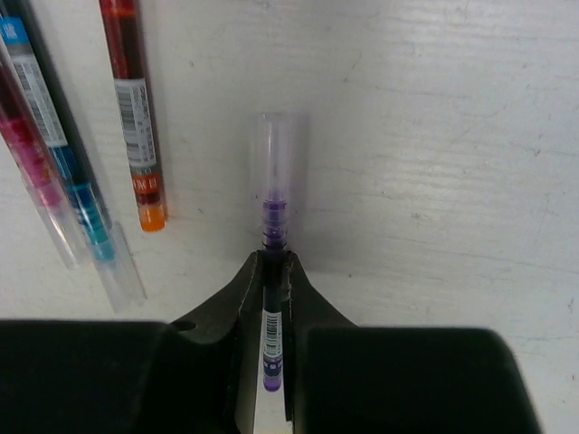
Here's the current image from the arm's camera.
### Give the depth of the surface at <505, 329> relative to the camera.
15.5 cm

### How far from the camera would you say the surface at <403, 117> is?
11.5 cm

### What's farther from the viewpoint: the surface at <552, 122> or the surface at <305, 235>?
The surface at <305, 235>

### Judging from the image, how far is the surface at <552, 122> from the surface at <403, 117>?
4.6 cm

